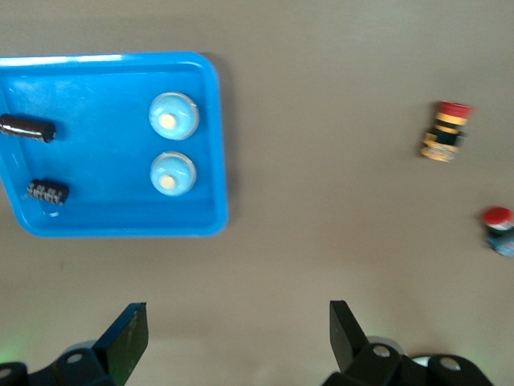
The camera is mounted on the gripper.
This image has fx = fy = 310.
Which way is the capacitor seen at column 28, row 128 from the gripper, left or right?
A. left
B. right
A. left
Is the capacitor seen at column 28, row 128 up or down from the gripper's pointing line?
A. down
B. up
B. up
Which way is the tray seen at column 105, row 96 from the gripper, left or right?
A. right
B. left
B. left
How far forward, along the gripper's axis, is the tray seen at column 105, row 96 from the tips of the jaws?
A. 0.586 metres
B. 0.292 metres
B. 0.292 metres
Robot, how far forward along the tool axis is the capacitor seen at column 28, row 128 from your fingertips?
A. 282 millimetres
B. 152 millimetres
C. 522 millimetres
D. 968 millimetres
A. 282 millimetres
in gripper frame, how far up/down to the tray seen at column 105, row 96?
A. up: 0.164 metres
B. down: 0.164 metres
A. up: 0.164 metres
